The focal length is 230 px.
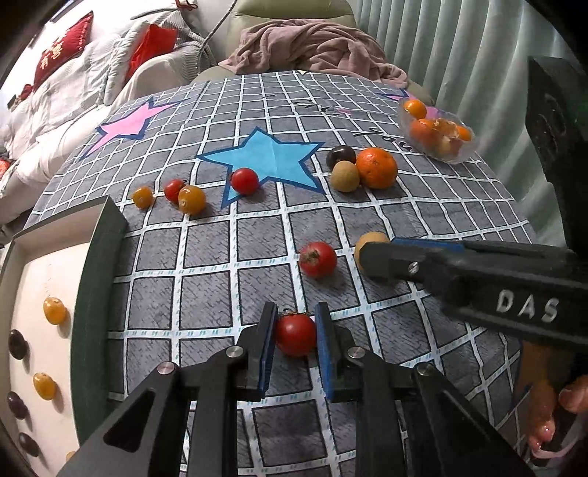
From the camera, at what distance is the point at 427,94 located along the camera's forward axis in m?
0.666

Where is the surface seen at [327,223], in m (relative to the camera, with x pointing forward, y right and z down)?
(0.167, 0.023, -0.021)

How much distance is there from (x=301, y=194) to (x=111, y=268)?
6.47 inches

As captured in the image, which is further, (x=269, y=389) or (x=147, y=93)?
(x=147, y=93)

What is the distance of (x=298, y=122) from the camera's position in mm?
258

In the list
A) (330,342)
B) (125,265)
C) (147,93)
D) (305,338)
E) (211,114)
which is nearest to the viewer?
(330,342)

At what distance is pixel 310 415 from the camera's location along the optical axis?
0.319 feet

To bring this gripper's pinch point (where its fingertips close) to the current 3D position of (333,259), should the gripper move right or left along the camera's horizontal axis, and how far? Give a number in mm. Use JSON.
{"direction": "right", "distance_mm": 22}

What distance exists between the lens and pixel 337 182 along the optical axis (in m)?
0.179

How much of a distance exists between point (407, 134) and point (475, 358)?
0.267 metres

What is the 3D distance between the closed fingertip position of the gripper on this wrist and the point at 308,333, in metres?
0.025

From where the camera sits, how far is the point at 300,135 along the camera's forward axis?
0.240m

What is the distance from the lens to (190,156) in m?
0.209

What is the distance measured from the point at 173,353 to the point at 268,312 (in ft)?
0.216

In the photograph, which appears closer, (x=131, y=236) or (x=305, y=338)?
(x=305, y=338)

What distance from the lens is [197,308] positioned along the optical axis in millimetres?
127

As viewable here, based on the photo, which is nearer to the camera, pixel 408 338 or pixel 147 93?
pixel 408 338

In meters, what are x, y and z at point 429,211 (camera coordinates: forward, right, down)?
(0.183, 0.124, -0.036)

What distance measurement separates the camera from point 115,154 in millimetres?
225

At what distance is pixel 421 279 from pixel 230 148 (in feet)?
0.719

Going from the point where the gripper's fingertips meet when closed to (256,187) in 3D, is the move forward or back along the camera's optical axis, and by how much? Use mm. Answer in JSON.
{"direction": "forward", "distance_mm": 47}

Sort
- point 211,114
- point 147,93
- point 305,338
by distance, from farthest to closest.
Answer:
point 147,93 → point 211,114 → point 305,338

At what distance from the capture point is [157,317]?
120 mm

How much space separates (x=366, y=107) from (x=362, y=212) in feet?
0.874

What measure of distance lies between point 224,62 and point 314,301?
951mm

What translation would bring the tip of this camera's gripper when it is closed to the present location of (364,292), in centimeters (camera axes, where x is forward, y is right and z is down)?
(0.8, 4.4, -0.8)

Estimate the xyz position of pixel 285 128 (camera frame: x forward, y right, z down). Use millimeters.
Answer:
(247, -13, -149)
